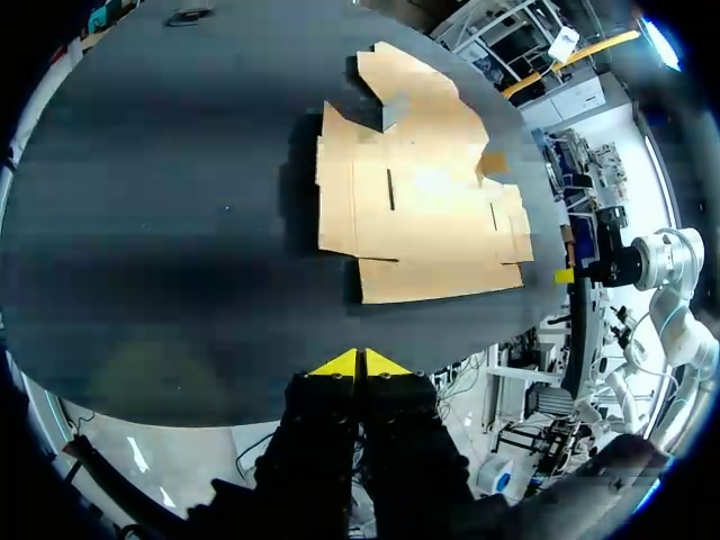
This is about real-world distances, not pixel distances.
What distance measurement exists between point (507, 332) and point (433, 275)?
0.190 meters

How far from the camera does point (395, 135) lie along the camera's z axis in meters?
0.231

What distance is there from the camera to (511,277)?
29.6 centimetres

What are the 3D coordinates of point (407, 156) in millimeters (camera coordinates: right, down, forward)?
(49, -116, 235)

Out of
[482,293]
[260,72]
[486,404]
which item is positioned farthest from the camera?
[486,404]

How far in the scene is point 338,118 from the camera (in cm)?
18.5

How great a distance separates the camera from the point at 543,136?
2383 millimetres

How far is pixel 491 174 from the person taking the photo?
0.327 metres

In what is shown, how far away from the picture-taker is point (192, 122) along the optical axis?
13.3cm

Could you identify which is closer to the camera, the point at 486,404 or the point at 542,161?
the point at 542,161

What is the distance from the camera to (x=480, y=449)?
140.1cm

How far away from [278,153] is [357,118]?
0.097m

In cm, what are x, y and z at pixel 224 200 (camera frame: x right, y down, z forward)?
(-9.8, -4.5, 14.6)

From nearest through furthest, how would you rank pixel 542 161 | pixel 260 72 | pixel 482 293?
pixel 260 72
pixel 482 293
pixel 542 161

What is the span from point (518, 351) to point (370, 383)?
6.680 ft

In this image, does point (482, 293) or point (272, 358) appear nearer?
point (272, 358)

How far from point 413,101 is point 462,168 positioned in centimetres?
11.3

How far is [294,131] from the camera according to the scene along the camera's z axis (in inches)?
6.98

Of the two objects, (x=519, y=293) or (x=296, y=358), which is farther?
(x=519, y=293)

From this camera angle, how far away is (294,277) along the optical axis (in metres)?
0.165

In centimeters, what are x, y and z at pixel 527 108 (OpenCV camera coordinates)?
(261.4, -246.9, 246.5)

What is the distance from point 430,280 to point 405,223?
59 mm

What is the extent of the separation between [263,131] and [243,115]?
27 millimetres
